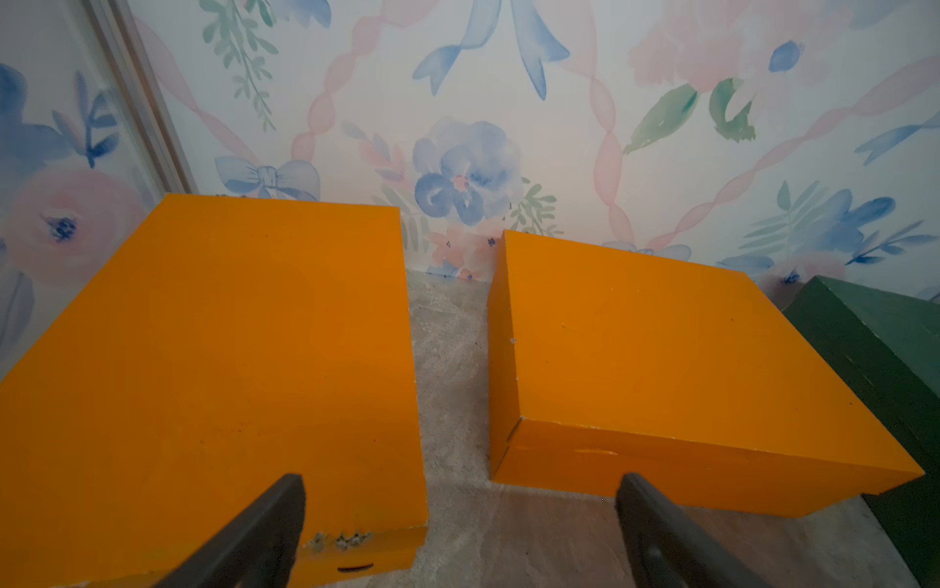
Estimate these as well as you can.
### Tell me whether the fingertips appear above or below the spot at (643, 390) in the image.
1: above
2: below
2

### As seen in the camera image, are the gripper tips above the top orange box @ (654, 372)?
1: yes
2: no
2

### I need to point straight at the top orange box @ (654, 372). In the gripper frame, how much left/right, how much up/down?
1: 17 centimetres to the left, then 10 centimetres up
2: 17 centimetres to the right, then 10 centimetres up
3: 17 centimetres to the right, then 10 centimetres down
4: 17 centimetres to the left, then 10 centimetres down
3

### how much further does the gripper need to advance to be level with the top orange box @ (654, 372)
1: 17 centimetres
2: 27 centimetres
1

